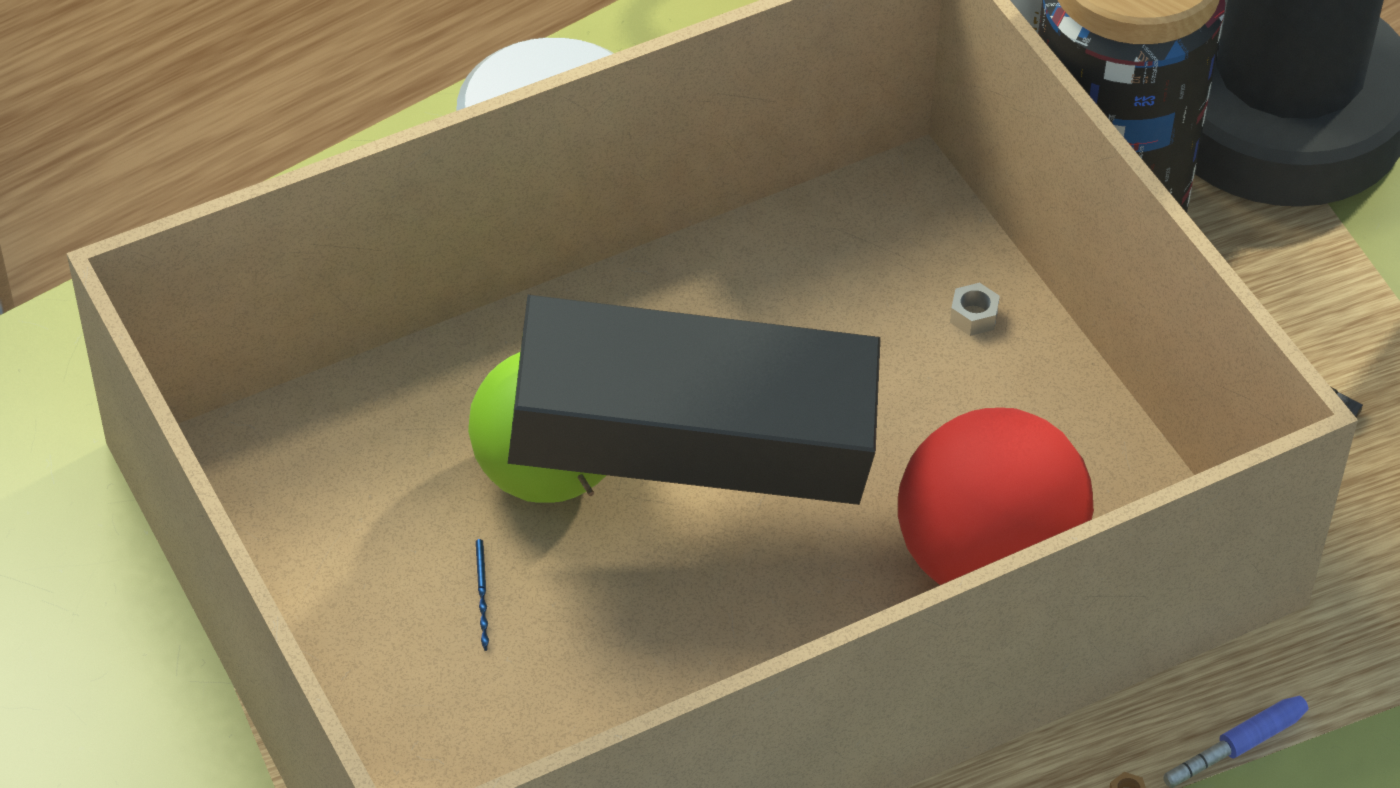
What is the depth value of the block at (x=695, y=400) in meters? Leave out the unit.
1.27
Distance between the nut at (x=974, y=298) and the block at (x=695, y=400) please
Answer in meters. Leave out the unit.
0.20
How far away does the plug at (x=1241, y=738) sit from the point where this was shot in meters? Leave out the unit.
1.28
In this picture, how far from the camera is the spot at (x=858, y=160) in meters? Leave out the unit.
1.48
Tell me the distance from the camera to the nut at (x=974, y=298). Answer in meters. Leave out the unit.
1.43
